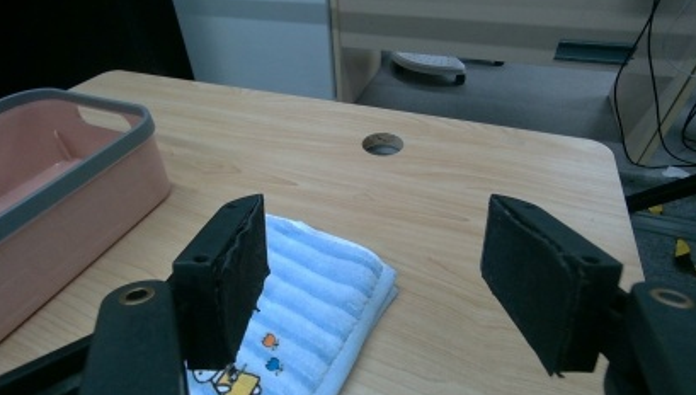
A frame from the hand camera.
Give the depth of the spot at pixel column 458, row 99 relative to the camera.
67.6 inches
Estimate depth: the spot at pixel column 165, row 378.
1.8 inches
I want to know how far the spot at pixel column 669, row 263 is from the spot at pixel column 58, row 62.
81.6 inches
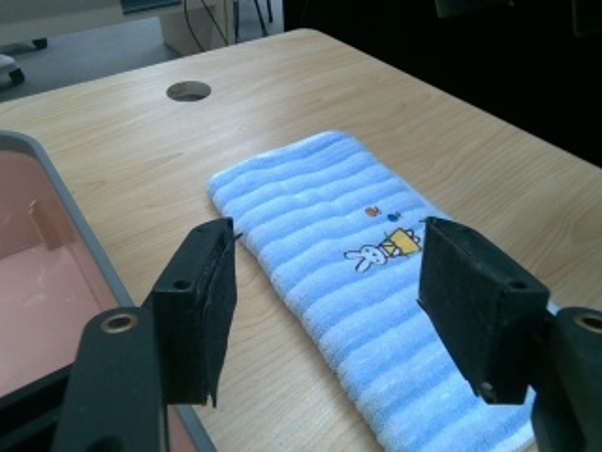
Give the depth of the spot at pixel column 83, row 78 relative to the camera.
63.9 inches
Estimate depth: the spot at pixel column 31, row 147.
8.7 inches
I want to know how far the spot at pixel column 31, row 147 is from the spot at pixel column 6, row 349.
4.6 inches
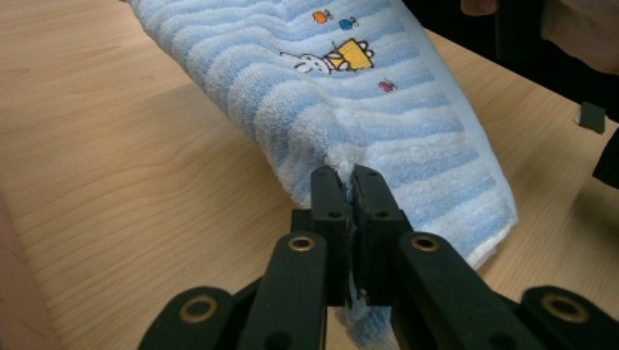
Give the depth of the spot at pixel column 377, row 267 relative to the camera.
3.2 inches
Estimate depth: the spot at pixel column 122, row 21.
13.0 inches
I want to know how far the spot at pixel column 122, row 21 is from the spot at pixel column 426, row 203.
13.8 inches
